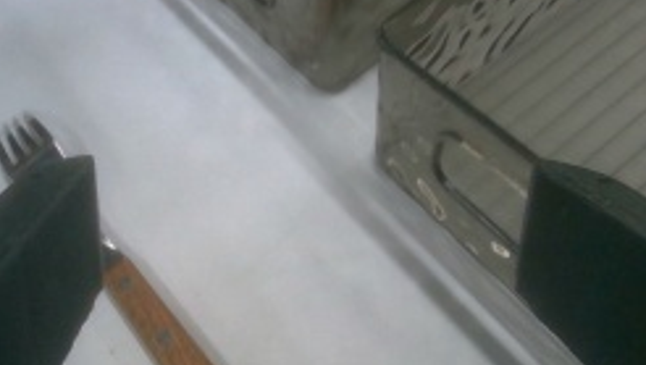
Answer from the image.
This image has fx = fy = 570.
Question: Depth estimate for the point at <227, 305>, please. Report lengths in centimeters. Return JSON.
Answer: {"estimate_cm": 21.8}

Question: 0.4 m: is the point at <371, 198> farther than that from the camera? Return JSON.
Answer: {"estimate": false}

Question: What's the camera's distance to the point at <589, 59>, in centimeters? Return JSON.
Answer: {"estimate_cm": 26.5}

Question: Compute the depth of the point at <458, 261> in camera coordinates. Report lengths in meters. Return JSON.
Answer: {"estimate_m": 0.225}

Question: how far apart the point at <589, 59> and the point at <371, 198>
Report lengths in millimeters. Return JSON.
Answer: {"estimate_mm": 119}

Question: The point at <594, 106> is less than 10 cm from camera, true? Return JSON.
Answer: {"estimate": false}

